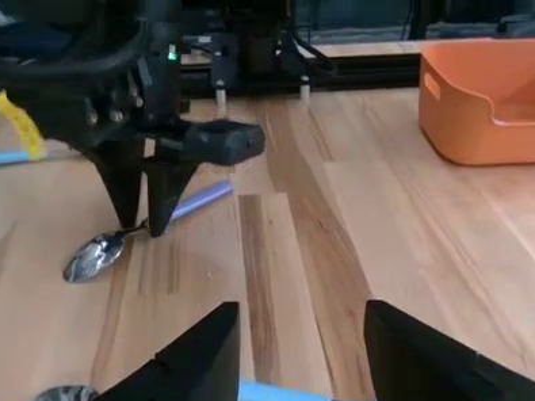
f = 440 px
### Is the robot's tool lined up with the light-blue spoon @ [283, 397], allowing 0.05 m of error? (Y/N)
N

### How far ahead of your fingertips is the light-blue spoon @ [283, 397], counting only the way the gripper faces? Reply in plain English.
The light-blue spoon @ [283, 397] is 0.102 m ahead.

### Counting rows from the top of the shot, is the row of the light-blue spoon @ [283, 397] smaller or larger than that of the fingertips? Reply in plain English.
The row number is larger for the light-blue spoon @ [283, 397].

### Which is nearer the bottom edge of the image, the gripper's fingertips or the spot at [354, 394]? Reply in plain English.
The spot at [354, 394] is closer to the bottom edge than the gripper's fingertips.

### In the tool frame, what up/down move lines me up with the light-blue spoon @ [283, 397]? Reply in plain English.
You'd move 0.109 m down.

